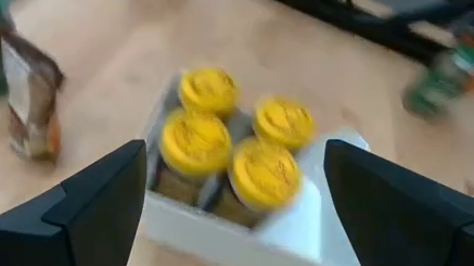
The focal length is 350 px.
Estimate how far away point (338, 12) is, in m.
0.62
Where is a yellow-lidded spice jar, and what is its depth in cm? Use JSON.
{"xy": [209, 91], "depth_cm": 26.8}
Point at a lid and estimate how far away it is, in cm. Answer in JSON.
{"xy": [194, 142], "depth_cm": 23.1}
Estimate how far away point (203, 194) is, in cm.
24.6
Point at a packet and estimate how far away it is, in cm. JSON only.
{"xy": [30, 68], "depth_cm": 24.4}
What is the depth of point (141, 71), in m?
0.42
